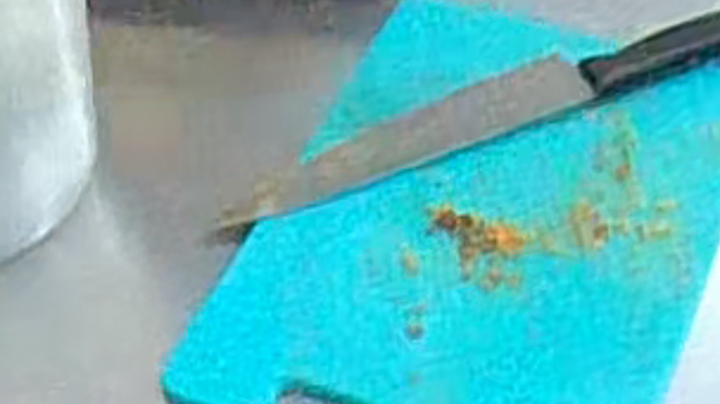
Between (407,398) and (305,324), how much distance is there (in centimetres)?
6.9

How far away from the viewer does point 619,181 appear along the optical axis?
80.0 cm

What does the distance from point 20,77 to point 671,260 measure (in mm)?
361

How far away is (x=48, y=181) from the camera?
0.806 m

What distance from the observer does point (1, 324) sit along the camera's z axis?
2.689ft

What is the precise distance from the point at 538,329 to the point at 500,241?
0.064 metres

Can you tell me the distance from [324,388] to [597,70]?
278 millimetres

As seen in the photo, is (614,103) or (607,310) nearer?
(607,310)

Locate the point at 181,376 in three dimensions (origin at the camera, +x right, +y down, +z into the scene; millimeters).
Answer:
(-92, 90, 715)

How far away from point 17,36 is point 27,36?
1.0cm

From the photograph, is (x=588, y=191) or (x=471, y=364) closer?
(x=471, y=364)

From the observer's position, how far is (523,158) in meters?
0.814

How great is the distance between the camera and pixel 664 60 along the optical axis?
86.0 centimetres

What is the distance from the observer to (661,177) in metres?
0.805

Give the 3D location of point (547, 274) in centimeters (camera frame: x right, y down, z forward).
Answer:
(10.1, 3.9, 75.2)

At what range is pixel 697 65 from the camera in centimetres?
86.4

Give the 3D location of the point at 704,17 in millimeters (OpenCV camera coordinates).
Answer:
(214, -114, 870)

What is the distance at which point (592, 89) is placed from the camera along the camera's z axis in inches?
33.56

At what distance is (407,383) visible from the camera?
0.713m

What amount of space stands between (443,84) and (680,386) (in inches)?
10.14

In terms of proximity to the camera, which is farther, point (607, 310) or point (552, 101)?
point (552, 101)
